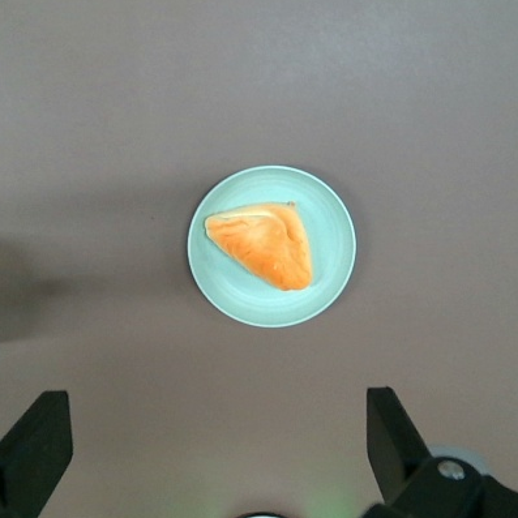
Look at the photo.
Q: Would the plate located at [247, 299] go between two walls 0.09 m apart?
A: no
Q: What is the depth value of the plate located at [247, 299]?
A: The plate located at [247, 299] has a depth from the camera of 24.5 in.
